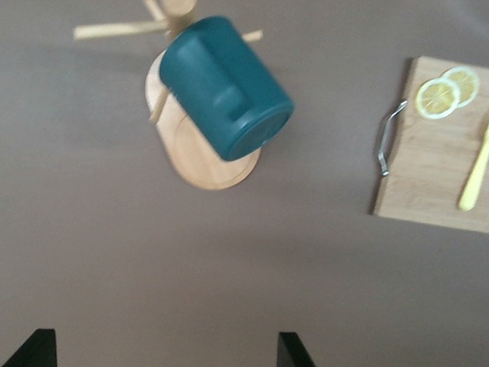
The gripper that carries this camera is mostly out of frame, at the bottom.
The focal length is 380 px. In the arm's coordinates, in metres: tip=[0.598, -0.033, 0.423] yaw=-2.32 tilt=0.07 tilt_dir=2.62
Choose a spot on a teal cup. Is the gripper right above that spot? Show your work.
Teal cup: at (213, 74)
Spot straight below the gripper: (181, 209)
Error right in the image: about 0.031 m
Error up in the image: about 0.145 m
Image right, in the arm's axes = (cos(yaw), sin(yaw)) = (cos(-2.32), sin(-2.32)) = (-0.681, -0.732)
Image up, in the arm's axes = (-sin(yaw), cos(yaw)) = (0.732, -0.681)
Move = error right * image right + error up * image up = 0.031 * (-0.681, -0.732) + 0.145 * (0.732, -0.681) = (0.085, -0.121) m
New position = tip + move = (0.598, -0.033) + (0.085, -0.121) = (0.683, -0.154) m
Distance to move = sqrt(0.085^2 + (-0.121)^2) = 0.148 m
Lined up (within 0.02 m)? 0.148 >= 0.02, so no
